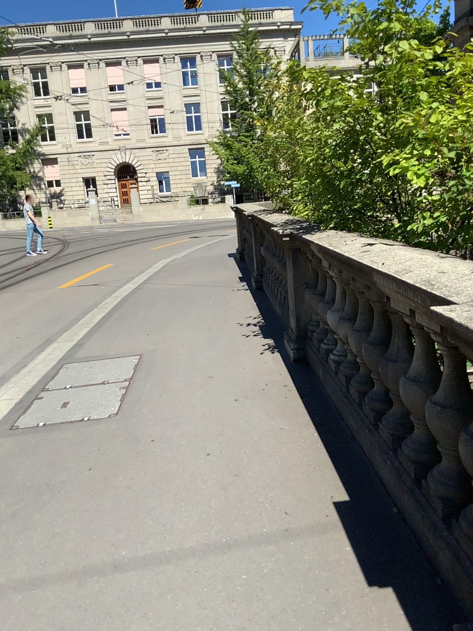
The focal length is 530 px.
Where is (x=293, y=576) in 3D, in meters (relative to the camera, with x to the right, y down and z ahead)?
(0.20, 0.95, 1.91)

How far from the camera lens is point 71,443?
316 cm

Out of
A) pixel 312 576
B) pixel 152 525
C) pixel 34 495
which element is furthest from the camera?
pixel 34 495

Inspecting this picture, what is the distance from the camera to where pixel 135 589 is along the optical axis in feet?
6.34

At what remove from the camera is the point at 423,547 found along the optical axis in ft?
6.40

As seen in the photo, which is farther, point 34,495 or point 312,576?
point 34,495

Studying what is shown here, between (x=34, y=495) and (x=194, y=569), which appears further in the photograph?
(x=34, y=495)

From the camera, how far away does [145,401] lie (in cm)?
370

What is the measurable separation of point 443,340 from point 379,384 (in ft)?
2.89

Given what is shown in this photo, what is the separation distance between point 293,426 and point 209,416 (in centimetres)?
57

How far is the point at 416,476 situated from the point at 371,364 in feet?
1.92

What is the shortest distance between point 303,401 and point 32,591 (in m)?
1.96

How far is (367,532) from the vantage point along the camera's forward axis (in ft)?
6.91

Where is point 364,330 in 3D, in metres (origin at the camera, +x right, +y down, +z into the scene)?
(0.69, 0.09, 2.84)

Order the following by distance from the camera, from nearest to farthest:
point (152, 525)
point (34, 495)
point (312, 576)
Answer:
point (312, 576), point (152, 525), point (34, 495)

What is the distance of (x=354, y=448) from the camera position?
276cm

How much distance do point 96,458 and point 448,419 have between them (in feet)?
6.39

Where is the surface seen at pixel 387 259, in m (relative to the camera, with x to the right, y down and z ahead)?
(0.60, -0.22, 2.12)

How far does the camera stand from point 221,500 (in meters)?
2.42

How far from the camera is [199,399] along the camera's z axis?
3.65 meters

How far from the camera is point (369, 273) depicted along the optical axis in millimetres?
2250

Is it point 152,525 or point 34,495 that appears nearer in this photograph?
point 152,525

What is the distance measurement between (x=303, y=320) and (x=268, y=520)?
2084 millimetres
